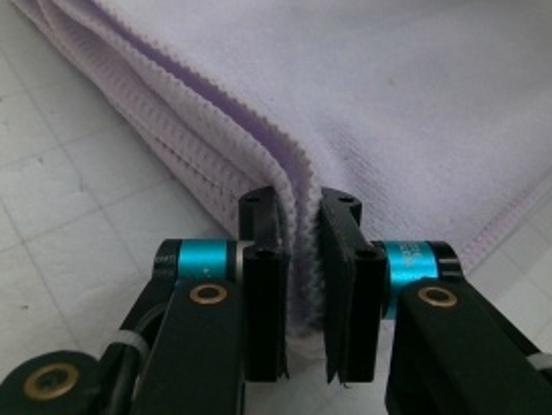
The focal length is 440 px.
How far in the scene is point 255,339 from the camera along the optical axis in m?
0.077

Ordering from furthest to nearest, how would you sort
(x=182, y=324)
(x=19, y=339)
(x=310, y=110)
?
(x=310, y=110)
(x=19, y=339)
(x=182, y=324)

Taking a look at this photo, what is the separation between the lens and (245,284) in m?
0.074

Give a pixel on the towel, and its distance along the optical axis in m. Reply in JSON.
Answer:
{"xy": [431, 84], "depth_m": 0.176}

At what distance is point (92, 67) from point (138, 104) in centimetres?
2.2

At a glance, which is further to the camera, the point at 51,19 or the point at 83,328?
the point at 51,19

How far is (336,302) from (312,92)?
0.087m

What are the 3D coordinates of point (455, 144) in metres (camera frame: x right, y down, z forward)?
(0.063, -0.022, 0.158)

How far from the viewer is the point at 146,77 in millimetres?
105

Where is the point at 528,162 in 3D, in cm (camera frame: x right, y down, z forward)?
(9.4, -1.7, 16.7)

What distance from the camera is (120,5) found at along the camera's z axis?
0.116 metres

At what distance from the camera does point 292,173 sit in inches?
3.88

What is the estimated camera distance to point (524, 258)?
0.468 feet

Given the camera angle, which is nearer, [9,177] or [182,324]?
[182,324]

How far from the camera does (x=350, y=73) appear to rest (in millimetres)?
164

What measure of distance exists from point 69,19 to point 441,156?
123mm

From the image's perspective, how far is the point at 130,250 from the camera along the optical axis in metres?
0.110

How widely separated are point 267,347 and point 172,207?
51mm
